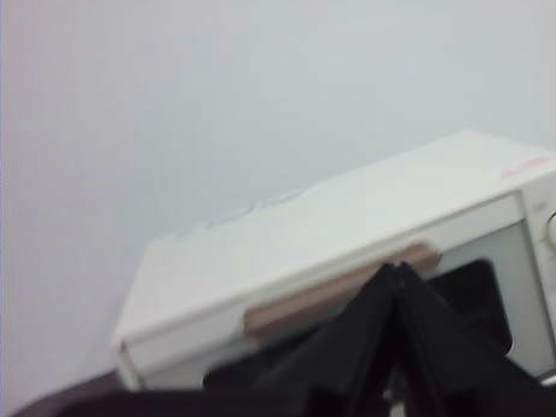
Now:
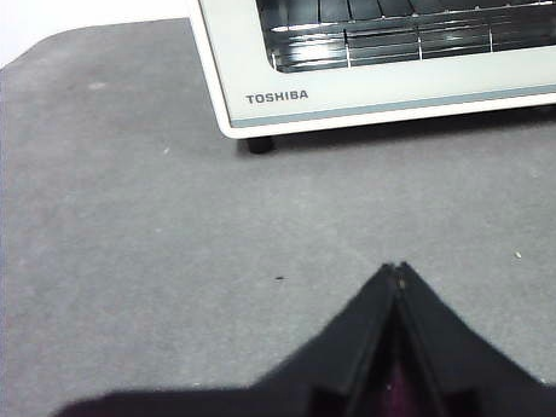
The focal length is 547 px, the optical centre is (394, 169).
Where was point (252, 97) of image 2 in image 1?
out of view
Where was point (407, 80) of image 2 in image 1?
out of view
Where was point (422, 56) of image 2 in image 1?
hidden
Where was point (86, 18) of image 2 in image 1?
[39, 394]
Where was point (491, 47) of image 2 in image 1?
hidden
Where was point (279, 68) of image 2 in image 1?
out of view
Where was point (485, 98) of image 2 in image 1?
out of view
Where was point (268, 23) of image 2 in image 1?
out of view
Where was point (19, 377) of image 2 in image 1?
out of view
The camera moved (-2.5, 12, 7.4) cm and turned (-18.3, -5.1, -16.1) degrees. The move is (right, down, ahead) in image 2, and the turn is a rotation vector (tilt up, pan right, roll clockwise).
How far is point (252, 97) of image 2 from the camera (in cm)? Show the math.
Same point in image 1: out of view, so can't triangulate
Depth ≈ 38.0 cm
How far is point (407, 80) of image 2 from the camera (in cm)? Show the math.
Same point in image 1: out of view, so can't triangulate
Depth ≈ 38.8 cm
